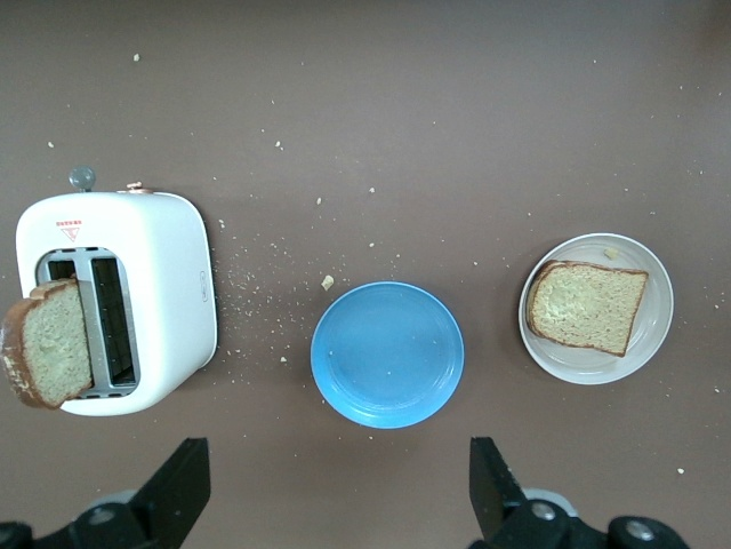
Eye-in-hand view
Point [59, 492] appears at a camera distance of 629 millimeters.
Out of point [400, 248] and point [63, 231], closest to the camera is point [63, 231].
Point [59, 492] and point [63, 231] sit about 444 millimeters from each other.
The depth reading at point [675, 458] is 611 millimeters.
